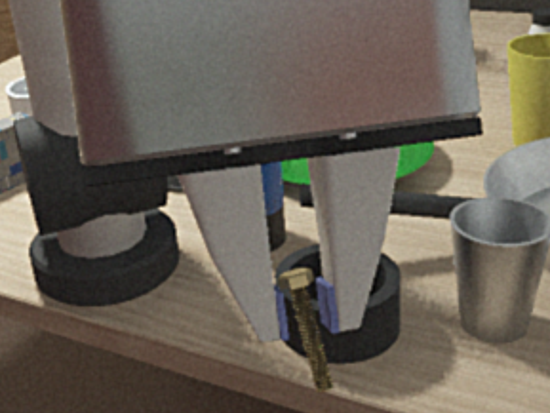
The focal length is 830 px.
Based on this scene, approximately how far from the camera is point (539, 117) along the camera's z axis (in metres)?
0.907

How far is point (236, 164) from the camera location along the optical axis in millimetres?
250

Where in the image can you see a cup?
(499, 269)

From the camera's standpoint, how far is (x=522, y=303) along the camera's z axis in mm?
631

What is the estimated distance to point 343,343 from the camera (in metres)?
0.629

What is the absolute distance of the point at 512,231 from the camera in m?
0.662

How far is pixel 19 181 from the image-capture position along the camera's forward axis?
935 mm

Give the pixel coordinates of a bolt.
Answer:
(309, 326)
